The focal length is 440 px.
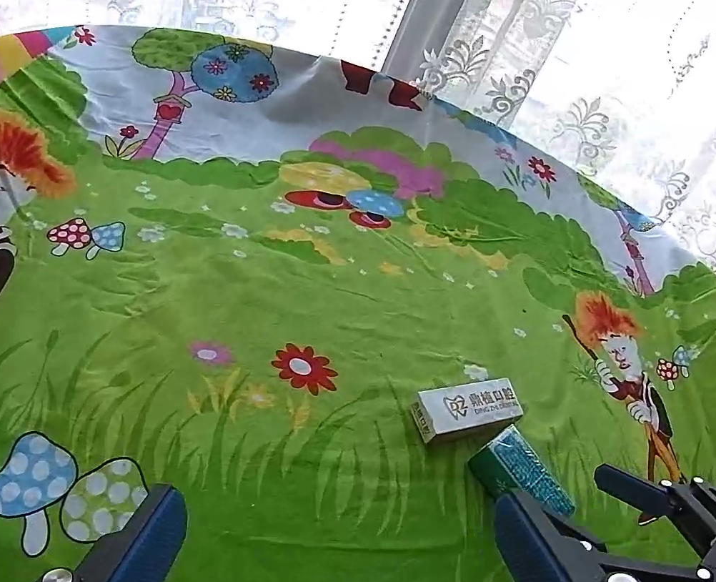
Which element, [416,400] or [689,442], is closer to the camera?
[416,400]

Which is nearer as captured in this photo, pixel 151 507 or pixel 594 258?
pixel 151 507

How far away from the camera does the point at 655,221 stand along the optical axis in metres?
0.62

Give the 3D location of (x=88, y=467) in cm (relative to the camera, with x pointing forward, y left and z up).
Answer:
(17.9, 13.7, -8.4)

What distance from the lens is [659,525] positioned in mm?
272

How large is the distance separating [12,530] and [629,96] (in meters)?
0.77

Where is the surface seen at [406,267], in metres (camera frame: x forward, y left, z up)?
(0.363, -0.040, 0.020)

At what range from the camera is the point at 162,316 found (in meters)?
0.26

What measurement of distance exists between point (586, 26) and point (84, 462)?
68.3 centimetres

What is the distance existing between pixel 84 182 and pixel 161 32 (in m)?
0.25

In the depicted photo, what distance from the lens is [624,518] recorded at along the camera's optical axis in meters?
0.27

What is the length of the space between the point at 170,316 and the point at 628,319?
47.5 cm

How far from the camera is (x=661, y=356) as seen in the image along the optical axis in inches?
17.07

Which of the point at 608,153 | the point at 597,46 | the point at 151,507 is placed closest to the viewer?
the point at 151,507

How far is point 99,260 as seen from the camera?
26.8cm

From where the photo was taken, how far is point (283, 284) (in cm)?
30.6

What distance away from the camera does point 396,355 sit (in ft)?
0.97
